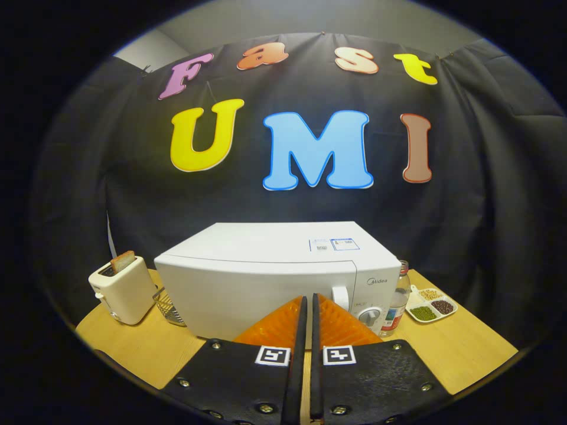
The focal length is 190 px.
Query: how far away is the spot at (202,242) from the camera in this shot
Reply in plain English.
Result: Around 37.0 centimetres.
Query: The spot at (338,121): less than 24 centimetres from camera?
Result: No.
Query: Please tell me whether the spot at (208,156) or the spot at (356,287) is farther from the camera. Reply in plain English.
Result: It would be the spot at (208,156).
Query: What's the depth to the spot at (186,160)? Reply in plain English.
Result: It's 64.8 centimetres away.
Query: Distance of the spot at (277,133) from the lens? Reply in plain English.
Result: About 59.7 centimetres.
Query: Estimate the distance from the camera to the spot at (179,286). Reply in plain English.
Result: Approximately 27.5 centimetres.
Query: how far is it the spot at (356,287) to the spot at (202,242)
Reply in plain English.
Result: About 30.3 centimetres.
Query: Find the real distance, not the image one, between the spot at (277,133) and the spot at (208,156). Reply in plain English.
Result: ~26.3 centimetres
